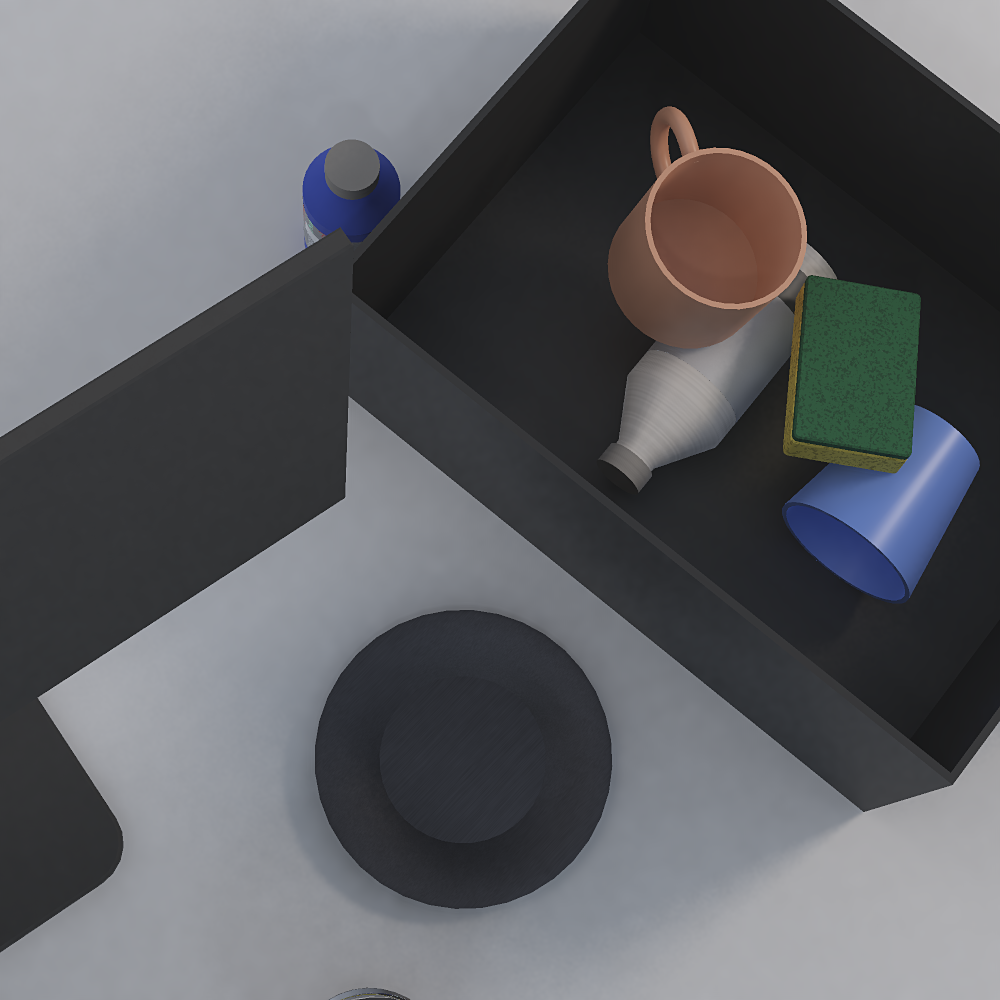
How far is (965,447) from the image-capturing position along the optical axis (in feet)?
3.720

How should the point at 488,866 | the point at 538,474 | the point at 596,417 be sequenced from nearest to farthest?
the point at 538,474 < the point at 488,866 < the point at 596,417

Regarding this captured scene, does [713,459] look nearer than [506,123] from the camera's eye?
No

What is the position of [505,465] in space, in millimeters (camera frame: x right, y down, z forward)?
(3, -18, 1076)

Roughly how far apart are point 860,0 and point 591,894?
1.909ft

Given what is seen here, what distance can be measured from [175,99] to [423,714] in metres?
0.402

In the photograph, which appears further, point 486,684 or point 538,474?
point 486,684

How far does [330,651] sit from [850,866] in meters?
0.320

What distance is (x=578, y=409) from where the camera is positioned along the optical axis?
1.194m

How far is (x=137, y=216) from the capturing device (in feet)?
3.945

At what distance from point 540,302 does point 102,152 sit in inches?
10.92

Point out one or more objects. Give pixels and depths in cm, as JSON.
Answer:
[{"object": "sponge", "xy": [852, 374], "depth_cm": 110.7}, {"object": "mug", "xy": [704, 241], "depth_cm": 114.5}]

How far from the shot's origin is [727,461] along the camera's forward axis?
1.195 metres

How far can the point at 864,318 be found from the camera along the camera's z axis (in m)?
1.121

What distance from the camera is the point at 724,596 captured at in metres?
1.004

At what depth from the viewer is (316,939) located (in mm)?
1115

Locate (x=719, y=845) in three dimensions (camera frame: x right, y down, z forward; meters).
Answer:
(0.124, 0.196, 1.146)

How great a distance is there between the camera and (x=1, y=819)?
3.630 ft
